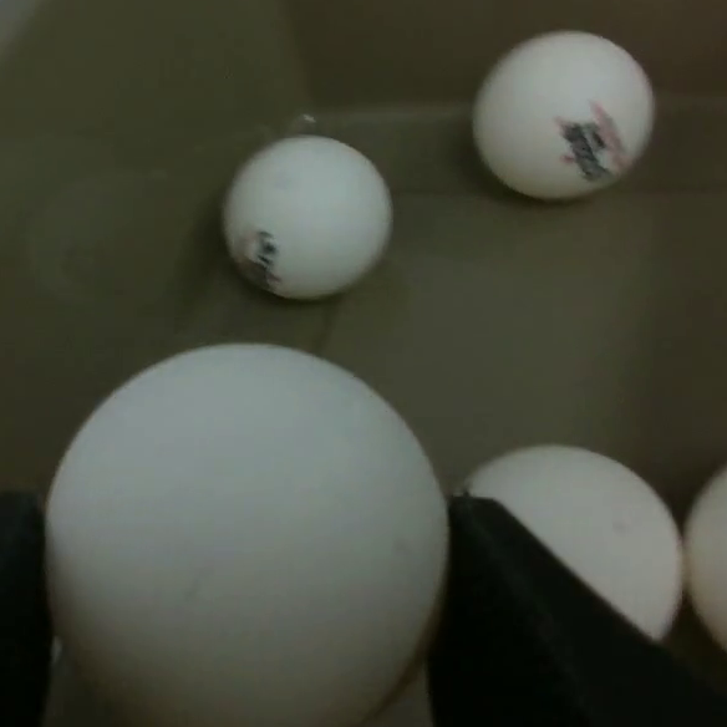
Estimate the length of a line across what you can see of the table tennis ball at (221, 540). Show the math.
Actual size ≈ 3.8 cm
Endpoints: (47, 540), (446, 540)
Apparent size = 446 − 47 = 399 px
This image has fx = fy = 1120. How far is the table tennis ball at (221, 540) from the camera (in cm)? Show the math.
Distance from the camera = focal length × actual size ÷ apparent size = 1120 × 3.8 ÷ 399 = 10.7 cm
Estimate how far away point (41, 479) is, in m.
0.240
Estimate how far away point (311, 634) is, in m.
0.100
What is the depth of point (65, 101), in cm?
24.2
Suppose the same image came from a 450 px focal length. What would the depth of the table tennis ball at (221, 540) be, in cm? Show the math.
Distance from the camera = focal length × actual size ÷ apparent size = 450 × 3.8 ÷ 399 = 4.3 cm
